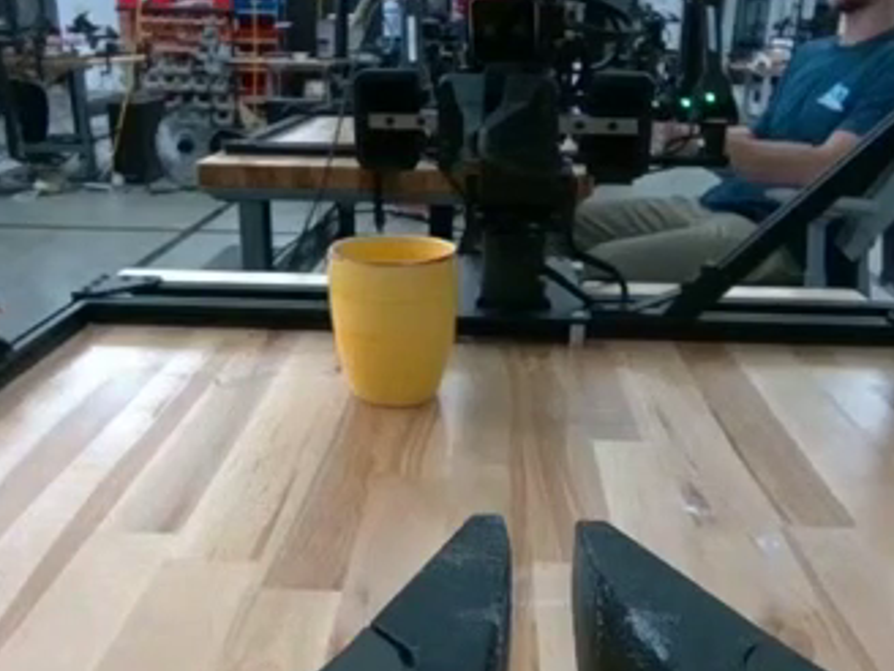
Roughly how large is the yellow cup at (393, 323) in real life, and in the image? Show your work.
Actual span: about 12.2 cm
Edge pixels: (393, 238), (393, 405)
Span in pixels = 405 - 238 = 167 px
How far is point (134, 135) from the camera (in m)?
5.184
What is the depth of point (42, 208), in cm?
516.9
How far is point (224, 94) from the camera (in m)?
4.894
